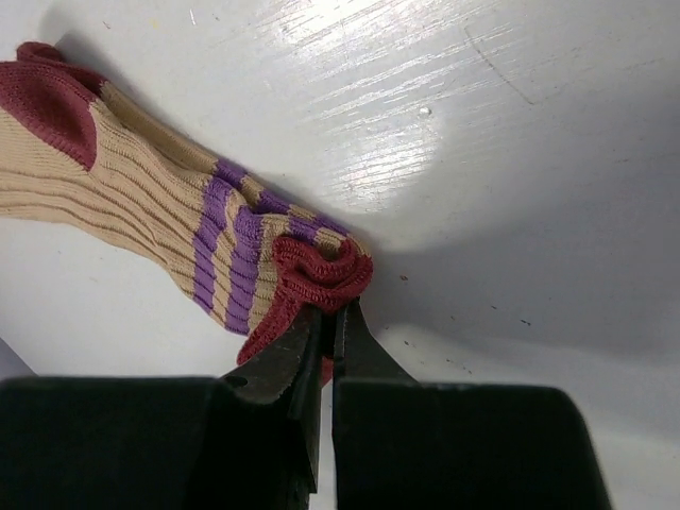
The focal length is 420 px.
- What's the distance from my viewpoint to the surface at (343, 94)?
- It's roughly 11.3 centimetres from the lens.
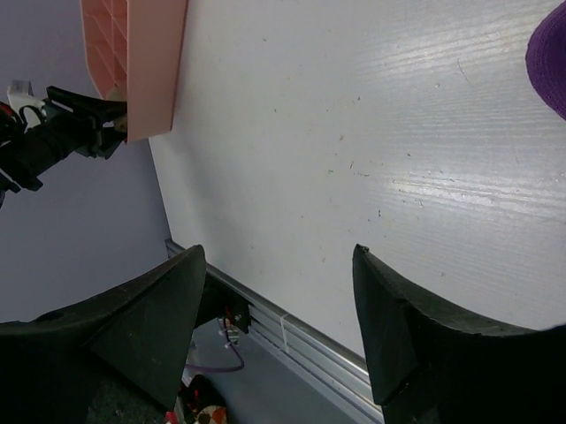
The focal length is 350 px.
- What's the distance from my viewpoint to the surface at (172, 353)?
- It's roughly 10.7 centimetres from the lens.
